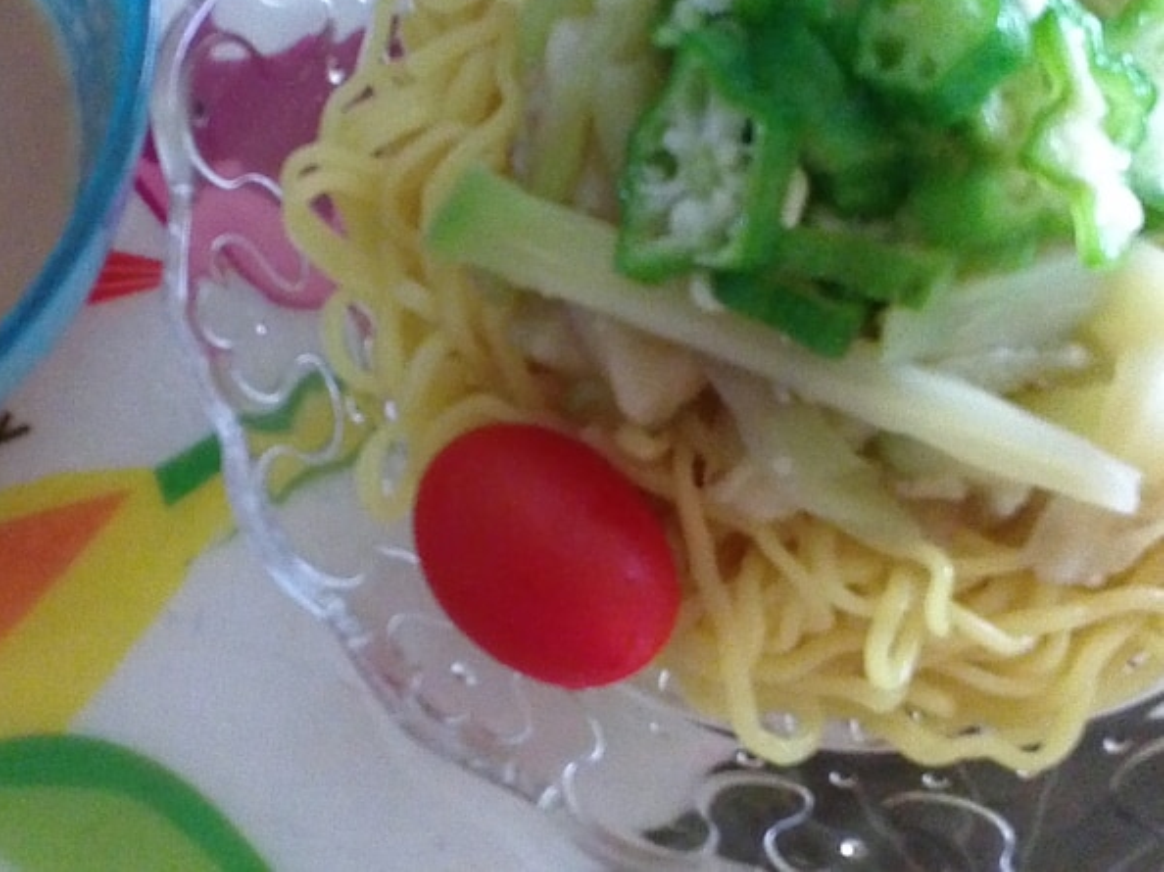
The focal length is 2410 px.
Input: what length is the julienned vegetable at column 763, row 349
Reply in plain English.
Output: The length of the julienned vegetable at column 763, row 349 is about 70mm.
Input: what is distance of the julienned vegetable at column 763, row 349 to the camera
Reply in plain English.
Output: The camera sees the julienned vegetable at column 763, row 349 at a depth of 223mm.
